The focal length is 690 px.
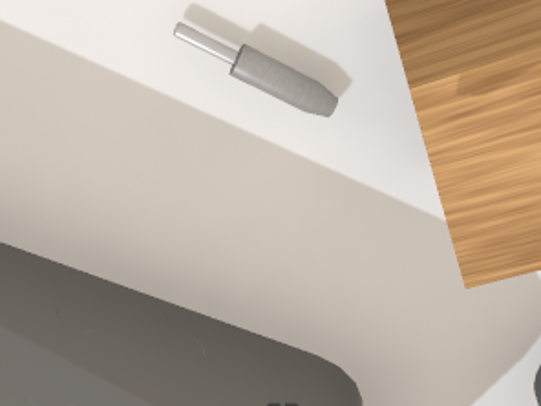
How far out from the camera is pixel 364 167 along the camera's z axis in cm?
21.5

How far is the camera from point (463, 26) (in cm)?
15.1

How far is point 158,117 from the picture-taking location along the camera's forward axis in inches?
8.17

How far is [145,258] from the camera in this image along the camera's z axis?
23.9cm

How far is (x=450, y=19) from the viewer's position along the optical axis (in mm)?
156

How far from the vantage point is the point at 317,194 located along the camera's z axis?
0.222 m
